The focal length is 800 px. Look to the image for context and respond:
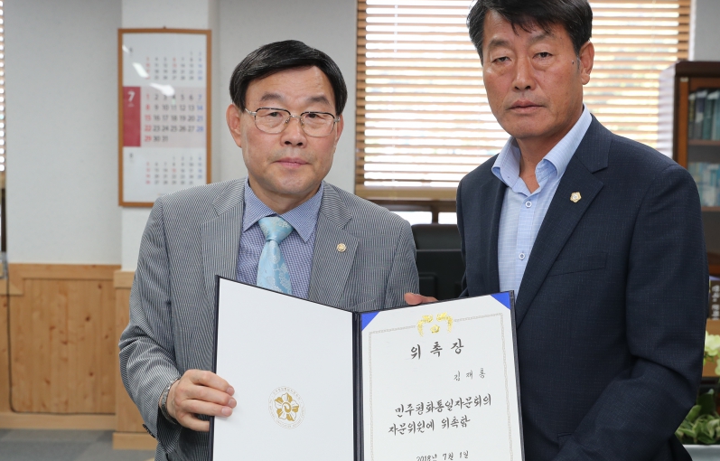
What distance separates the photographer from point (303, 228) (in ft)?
4.70

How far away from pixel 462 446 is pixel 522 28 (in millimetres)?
660

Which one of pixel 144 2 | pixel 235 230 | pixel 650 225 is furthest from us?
pixel 144 2

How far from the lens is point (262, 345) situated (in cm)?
121

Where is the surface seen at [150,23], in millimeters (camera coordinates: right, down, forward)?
(-1156, -1144, 4461)

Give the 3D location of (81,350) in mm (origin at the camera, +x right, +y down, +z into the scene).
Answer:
(-1652, 712, 4775)

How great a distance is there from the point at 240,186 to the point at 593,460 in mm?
775

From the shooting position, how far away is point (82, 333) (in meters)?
4.77

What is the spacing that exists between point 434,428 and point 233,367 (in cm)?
32

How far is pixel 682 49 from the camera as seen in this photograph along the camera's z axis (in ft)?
15.5

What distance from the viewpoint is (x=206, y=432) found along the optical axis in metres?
1.34

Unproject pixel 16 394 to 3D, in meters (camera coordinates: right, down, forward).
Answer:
(-2.05, 0.98, 4.80)

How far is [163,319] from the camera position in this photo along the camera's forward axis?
1.40m

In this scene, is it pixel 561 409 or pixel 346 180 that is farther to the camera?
pixel 346 180

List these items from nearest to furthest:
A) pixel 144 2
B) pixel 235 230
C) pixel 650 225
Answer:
1. pixel 650 225
2. pixel 235 230
3. pixel 144 2

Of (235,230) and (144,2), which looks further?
(144,2)

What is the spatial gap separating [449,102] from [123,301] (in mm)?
2204

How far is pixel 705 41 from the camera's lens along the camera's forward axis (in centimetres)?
465

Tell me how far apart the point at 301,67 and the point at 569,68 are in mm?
448

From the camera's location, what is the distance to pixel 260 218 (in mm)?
1437

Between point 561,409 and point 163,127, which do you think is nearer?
point 561,409

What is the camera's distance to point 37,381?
4798 millimetres

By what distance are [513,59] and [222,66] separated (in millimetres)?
3650
